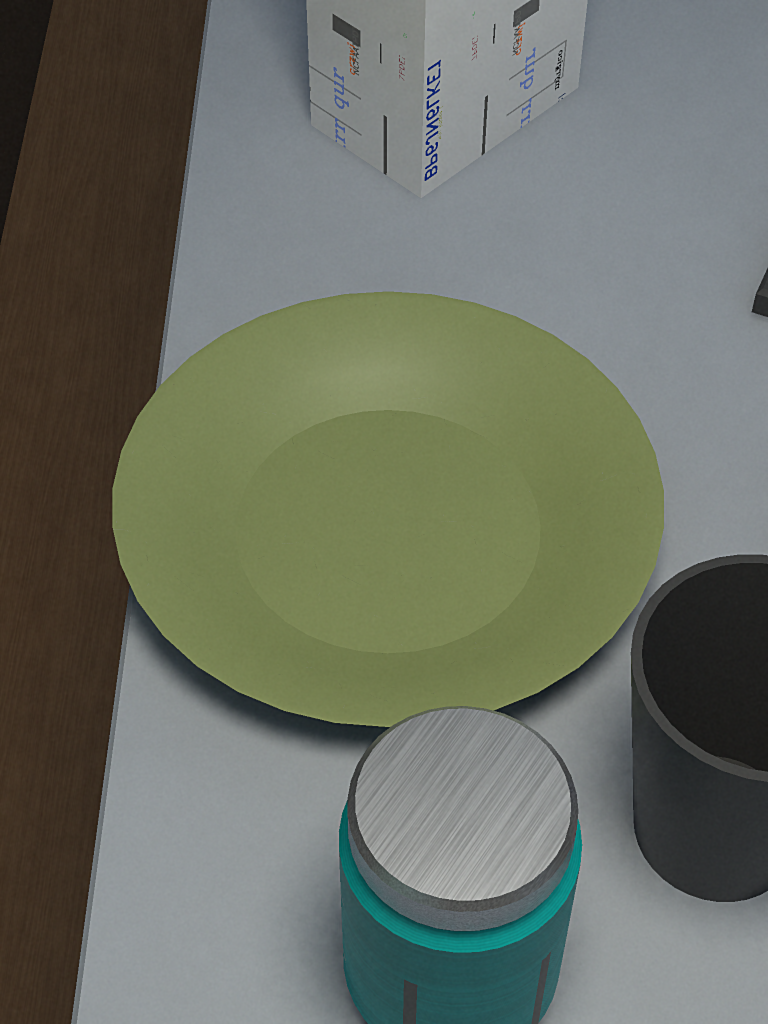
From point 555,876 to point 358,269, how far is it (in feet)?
1.076

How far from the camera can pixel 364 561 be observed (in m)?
0.620

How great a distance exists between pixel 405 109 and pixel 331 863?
0.308 meters

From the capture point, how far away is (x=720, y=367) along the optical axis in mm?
680

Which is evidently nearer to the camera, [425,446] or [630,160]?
[425,446]

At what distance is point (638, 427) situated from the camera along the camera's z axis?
63.0 cm

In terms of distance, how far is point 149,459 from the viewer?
2.052 feet

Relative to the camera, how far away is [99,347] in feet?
5.861

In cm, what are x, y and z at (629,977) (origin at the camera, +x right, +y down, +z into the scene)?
(7.2, 13.7, 53.2)

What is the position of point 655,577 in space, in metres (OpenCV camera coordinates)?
(0.093, 0.023, 0.621)

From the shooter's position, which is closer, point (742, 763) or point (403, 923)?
point (403, 923)

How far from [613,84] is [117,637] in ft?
2.987

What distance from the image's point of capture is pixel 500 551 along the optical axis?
622mm

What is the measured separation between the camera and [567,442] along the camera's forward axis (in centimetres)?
64.1

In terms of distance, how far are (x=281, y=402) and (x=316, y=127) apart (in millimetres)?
161

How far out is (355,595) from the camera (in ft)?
2.004

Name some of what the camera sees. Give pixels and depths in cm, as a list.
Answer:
- plate [387,507]: 63.4 cm

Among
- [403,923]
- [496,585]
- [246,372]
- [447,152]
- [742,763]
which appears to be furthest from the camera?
[447,152]
